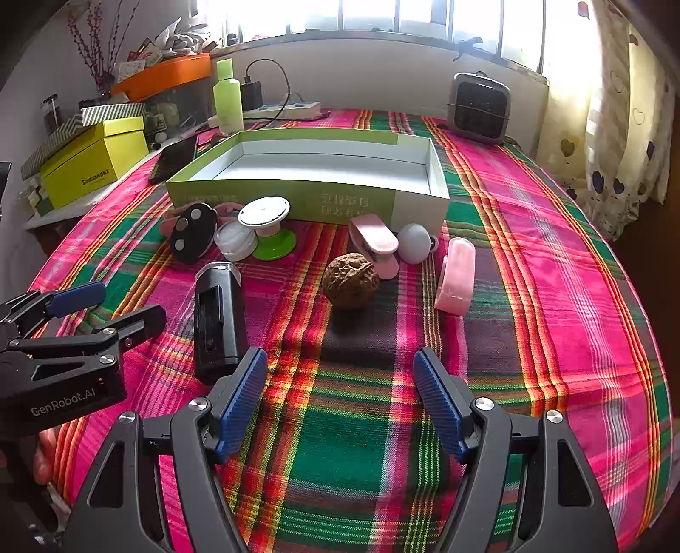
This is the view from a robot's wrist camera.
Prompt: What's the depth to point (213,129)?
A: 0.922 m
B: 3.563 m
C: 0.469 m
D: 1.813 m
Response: C

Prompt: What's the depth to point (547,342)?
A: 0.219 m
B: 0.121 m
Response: B

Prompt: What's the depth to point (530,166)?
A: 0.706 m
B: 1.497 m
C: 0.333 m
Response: C

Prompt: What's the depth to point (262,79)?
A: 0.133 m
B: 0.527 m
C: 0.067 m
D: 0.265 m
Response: B

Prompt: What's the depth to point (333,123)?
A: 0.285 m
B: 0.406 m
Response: B

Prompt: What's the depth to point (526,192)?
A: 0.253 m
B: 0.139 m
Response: A

